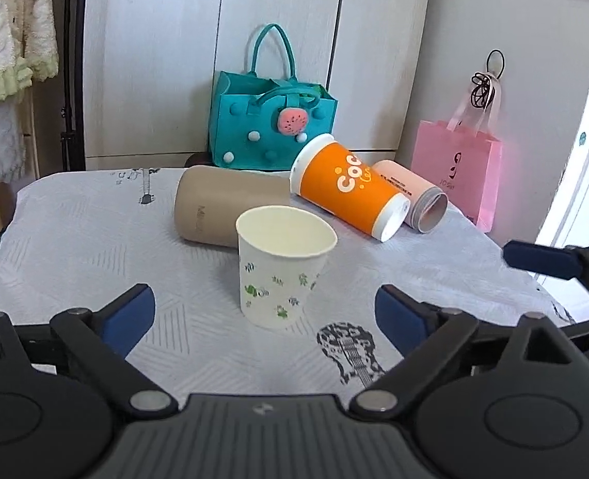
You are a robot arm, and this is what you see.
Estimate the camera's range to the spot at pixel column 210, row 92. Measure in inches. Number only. 37.2
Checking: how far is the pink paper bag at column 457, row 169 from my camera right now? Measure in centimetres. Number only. 100.4
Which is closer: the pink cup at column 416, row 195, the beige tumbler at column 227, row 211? beige tumbler
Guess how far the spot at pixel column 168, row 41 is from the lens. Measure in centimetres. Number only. 82.2
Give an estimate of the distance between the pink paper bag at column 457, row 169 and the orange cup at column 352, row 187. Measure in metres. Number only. 0.709
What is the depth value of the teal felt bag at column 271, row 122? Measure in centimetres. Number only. 85.0
